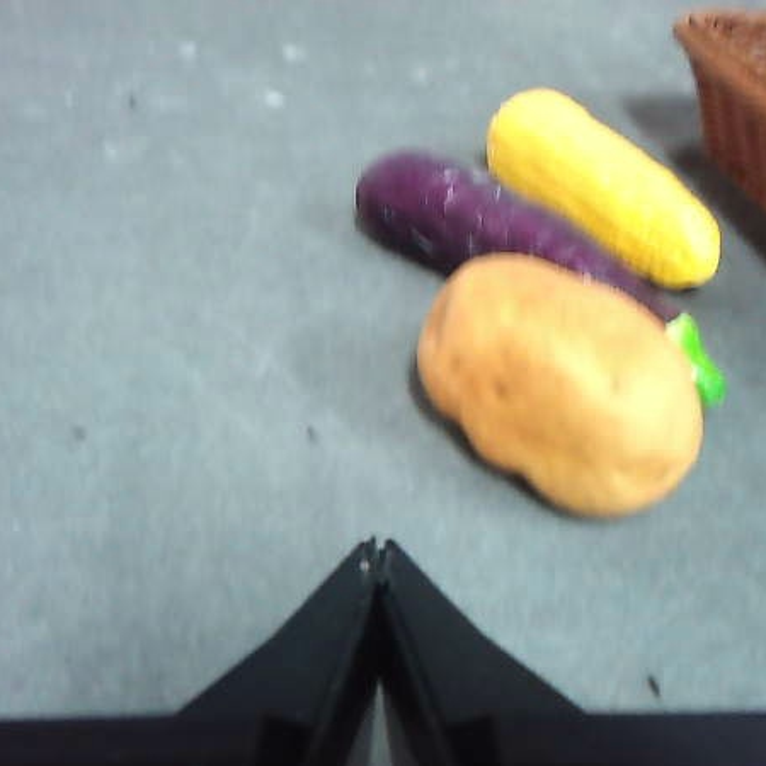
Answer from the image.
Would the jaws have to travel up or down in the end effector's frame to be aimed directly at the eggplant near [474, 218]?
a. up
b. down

a

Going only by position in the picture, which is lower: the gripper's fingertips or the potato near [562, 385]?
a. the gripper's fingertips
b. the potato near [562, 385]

a

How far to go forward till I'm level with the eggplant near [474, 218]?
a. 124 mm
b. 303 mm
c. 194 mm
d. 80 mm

c

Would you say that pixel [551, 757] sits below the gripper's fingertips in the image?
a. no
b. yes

b

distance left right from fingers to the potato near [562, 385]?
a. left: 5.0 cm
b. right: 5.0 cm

b

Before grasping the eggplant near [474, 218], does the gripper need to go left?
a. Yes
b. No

b

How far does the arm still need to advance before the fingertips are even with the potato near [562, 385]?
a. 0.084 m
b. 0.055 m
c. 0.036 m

a

